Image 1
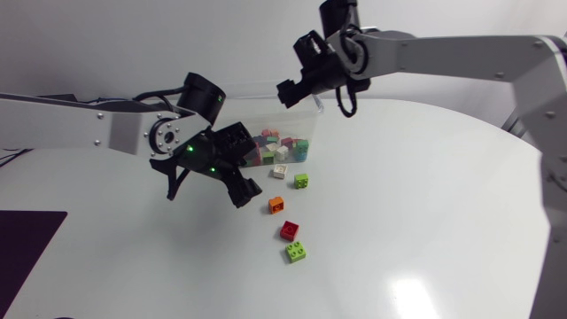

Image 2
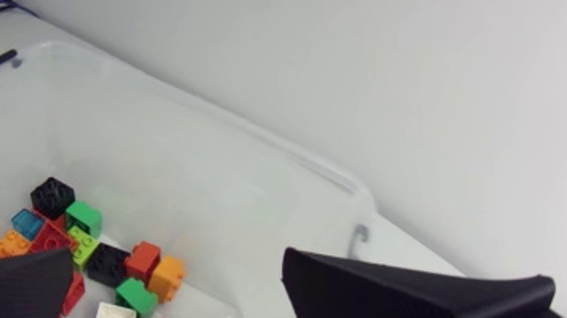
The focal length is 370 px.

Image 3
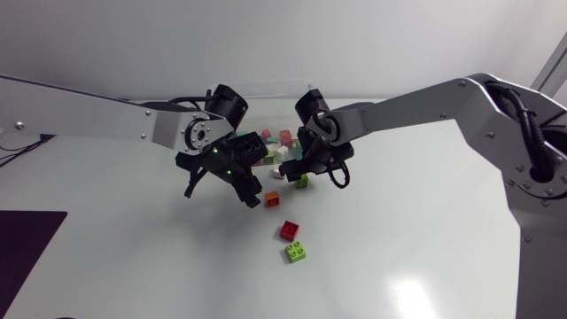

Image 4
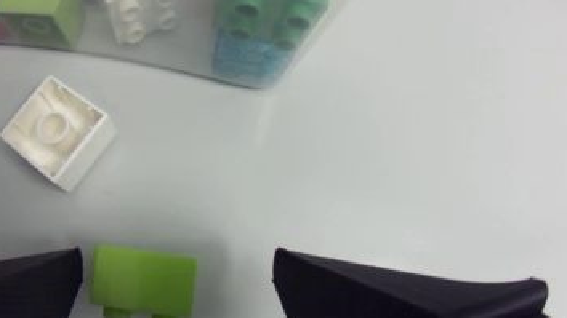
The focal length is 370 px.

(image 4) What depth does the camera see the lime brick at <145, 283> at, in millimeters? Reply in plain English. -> The distance from the camera to the lime brick at <145, 283> is 98 mm.
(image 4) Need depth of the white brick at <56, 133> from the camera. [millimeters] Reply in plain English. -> The distance from the camera to the white brick at <56, 133> comes out to 114 mm.
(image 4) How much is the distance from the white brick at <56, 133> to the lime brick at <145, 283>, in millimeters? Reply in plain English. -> The 3D distance between the white brick at <56, 133> and the lime brick at <145, 283> comes to 65 mm.
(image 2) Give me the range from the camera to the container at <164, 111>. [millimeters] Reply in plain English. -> The container at <164, 111> has a depth from the camera of 243 mm.
